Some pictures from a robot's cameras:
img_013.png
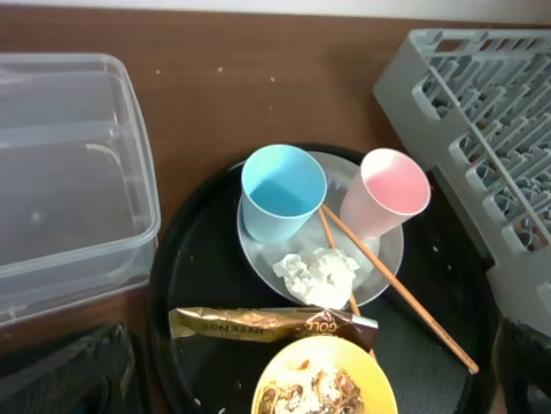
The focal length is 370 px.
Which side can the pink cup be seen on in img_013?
Right
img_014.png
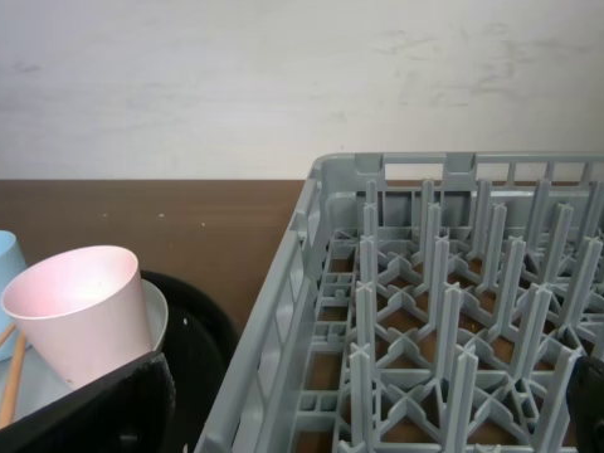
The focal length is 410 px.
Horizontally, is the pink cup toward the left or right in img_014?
Left
